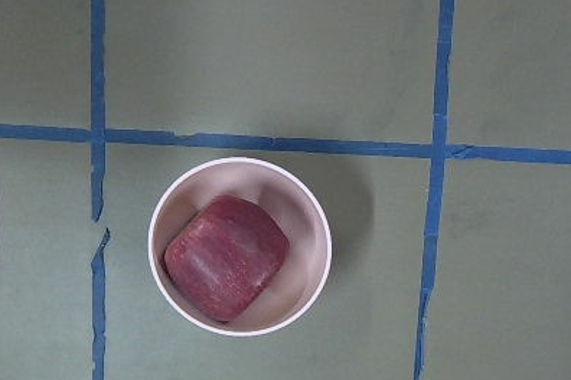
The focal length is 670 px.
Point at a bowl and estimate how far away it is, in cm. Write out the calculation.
Location: (258, 182)
Edge pixels: (147, 246), (330, 246)
Size in pixels = 330 - 147 = 183 px
Actual size: about 11.9 cm
Depth = focal length * actual size / size in pixels = 670 * 11.9 / 183 = 43.6 cm
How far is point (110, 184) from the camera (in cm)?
48.5
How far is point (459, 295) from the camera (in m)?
0.50
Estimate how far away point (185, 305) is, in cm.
44.3
